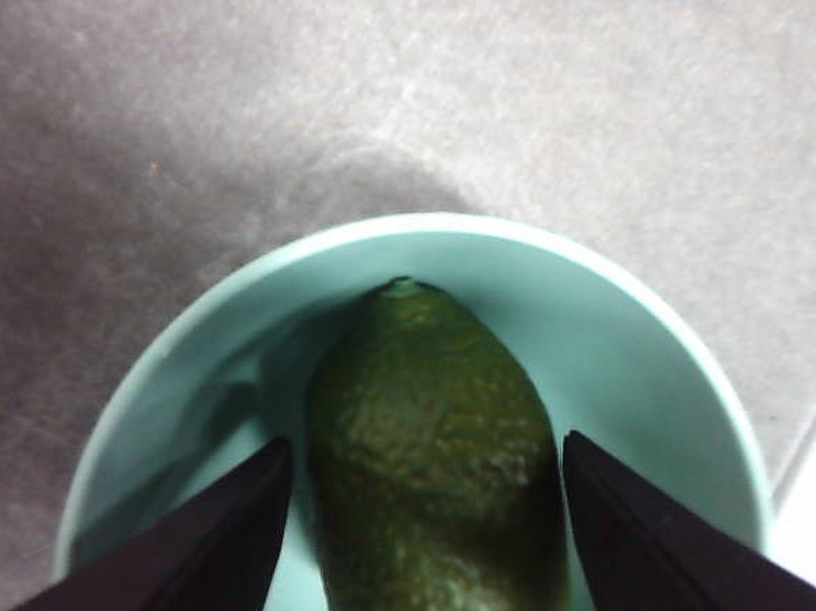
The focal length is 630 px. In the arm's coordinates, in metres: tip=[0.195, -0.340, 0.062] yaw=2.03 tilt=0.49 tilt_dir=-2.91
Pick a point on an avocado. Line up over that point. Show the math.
Avocado: at (434, 469)
Spot straight below the gripper: (435, 452)
Gap right in the picture ≈ -0.003 m
Gap up in the picture ≈ 0.000 m
Picture right, in the arm's axes = (cos(yaw), sin(yaw)) = (cos(2.03), sin(2.03)) = (-0.443, 0.896)
Picture up, in the arm's axes = (-sin(yaw), cos(yaw)) = (-0.896, -0.443)
Move = gap right · picture right + gap up · picture up = -0.003 · (-0.443, 0.896) + 0.000 · (-0.896, -0.443) = (0.001, -0.003) m
Goal = tip + move = (0.195, -0.340) + (0.001, -0.003) = (0.196, -0.343) m
Length of the move = √(0.001² + (-0.003)²) = 0.003 m
Lined up already (within 0.02 m)? 0.003 < 0.02, so yes
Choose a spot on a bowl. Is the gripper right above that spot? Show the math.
Bowl: at (184, 385)
Spot straight below the gripper: (435, 452)
Gap right in the picture ≈ -0.045 m
Gap up in the picture ≈ 0.013 m
Picture right, in the arm's axes = (cos(yaw), sin(yaw)) = (cos(2.03), sin(2.03)) = (-0.443, 0.896)
Picture up, in the arm's axes = (-sin(yaw), cos(yaw)) = (-0.896, -0.443)
Move = gap right · picture right + gap up · picture up = -0.045 · (-0.443, 0.896) + 0.013 · (-0.896, -0.443) = (0.008, -0.046) m
Goal = tip + move = (0.195, -0.340) + (0.008, -0.046) = (0.203, -0.386) m
Length of the move = √(0.008² + (-0.046)²) = 0.047 m
Lined up (within 0.02 m)? 0.047 ≥ 0.02, so no
